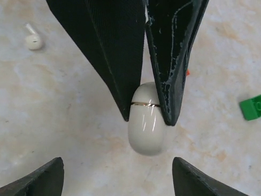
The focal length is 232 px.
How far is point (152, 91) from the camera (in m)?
0.13
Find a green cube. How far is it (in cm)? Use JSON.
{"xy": [254, 107], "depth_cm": 34.2}
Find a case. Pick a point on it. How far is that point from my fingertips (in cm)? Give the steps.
Where the fingertips would meet: pixel (118, 162), depth ≈ 14.9 cm
Case: pixel (145, 128), depth ≈ 12.7 cm
Ahead = object depth − fingertip depth = 12.7 − 14.9 = -2.2 cm
Right of the fingertips ≈ 1.6 cm
Down from the fingertips ≈ -2.1 cm
Straight-line distance = √(ahead² + right² + down²) = √((-2.2)² + 1.6² + (-2.1)²) = 3.4 cm
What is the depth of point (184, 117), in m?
0.32
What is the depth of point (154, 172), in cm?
28.5
